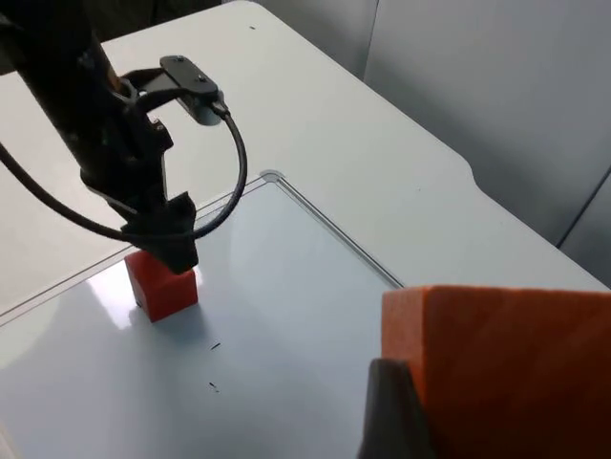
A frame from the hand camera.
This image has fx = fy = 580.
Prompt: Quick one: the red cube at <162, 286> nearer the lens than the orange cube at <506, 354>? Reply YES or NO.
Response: NO.

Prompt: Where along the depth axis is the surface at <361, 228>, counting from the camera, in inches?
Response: 27 in.

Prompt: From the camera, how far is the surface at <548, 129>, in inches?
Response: 28 in.

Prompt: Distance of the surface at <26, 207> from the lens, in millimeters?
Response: 637 mm.

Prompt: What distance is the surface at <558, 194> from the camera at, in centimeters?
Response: 73 cm.

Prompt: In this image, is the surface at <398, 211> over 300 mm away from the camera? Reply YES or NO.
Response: YES.

